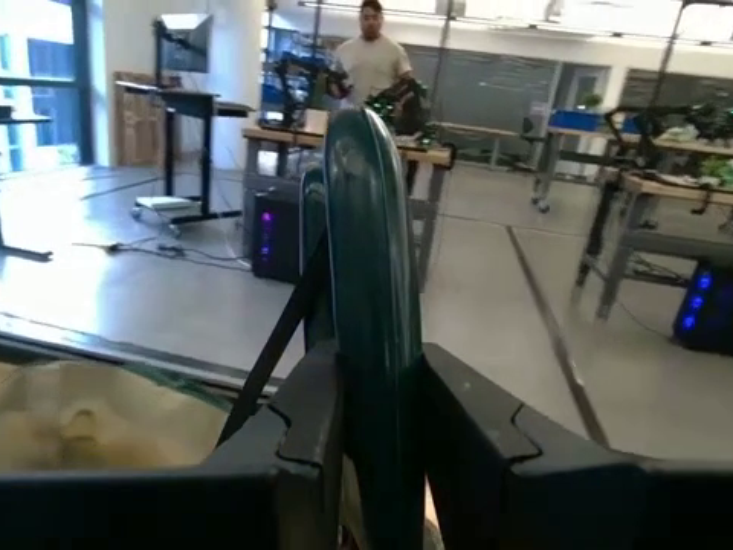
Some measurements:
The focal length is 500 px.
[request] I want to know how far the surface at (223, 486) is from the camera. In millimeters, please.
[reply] 35mm
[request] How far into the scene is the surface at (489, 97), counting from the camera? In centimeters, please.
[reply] 516.5cm
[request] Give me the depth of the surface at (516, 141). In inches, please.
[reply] 214.3in
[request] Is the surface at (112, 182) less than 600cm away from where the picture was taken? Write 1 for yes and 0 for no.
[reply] 1
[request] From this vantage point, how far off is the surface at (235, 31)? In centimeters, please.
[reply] 422.4cm
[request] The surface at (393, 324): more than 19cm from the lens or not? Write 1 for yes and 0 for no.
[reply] 0
